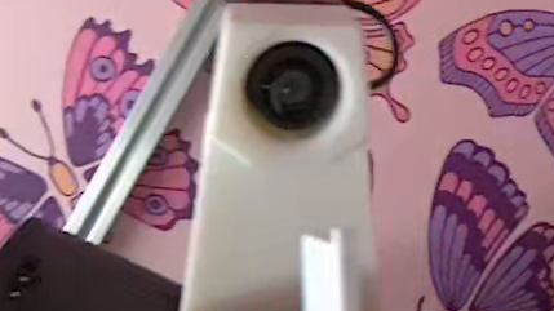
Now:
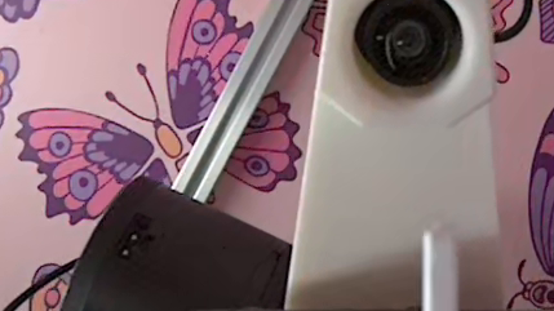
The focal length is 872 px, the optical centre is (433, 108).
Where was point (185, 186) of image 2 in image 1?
[78, 227]
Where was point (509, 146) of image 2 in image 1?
[398, 185]
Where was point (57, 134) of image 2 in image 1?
out of view
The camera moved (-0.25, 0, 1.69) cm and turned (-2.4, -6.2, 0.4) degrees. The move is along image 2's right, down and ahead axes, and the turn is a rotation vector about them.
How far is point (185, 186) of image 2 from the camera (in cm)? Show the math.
In image 1: (78, 227)
Lens distortion: small, but non-square pixels can throw off triangulation
Depth by eye ≈ 72.2 cm
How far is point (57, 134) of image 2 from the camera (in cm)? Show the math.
In image 1: out of view, so can't triangulate
Depth by eye ≈ 73.3 cm
